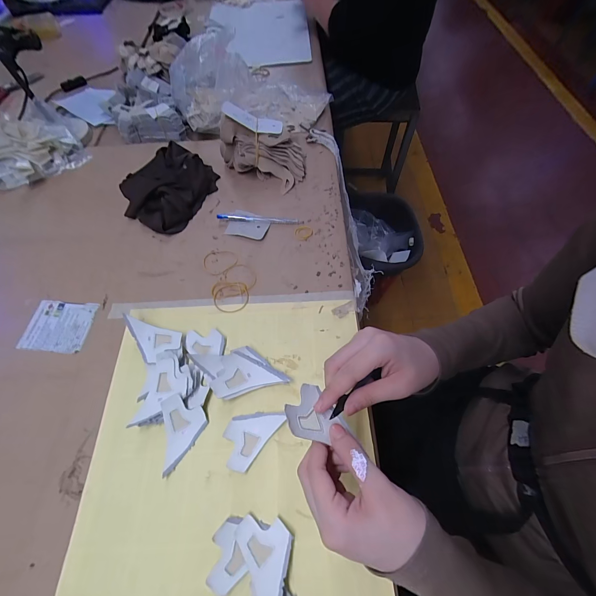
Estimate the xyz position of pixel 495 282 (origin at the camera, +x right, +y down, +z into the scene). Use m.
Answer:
(0.904, -0.072, 1.339)

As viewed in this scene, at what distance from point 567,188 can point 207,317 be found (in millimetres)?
2054

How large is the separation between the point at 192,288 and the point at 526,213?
182.2 cm

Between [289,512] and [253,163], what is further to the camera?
[253,163]

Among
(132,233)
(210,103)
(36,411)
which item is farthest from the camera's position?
(210,103)

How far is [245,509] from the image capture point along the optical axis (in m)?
0.303

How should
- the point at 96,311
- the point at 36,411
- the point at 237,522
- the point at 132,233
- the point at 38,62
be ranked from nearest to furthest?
the point at 237,522
the point at 36,411
the point at 96,311
the point at 132,233
the point at 38,62

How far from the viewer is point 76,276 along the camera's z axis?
44.0cm

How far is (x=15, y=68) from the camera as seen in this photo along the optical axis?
510 mm

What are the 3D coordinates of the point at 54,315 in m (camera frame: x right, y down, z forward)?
(-0.342, 0.025, 0.411)

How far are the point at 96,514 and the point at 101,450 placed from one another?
0.198 feet

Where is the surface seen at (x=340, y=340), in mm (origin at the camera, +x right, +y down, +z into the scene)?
(56, 56, 385)

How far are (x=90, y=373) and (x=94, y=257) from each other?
0.609 feet

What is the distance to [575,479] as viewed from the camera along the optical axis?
0.224m

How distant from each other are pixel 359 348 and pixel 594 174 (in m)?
2.138

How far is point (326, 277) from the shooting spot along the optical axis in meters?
0.433

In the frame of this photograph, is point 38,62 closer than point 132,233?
No

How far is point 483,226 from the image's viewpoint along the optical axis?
1501 millimetres

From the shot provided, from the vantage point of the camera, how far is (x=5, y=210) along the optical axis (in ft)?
1.681

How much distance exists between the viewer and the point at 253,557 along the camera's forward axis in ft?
0.914

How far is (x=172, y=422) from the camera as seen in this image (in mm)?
337

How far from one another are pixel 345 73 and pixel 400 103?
0.222m

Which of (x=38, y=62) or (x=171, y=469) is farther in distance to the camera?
(x=38, y=62)
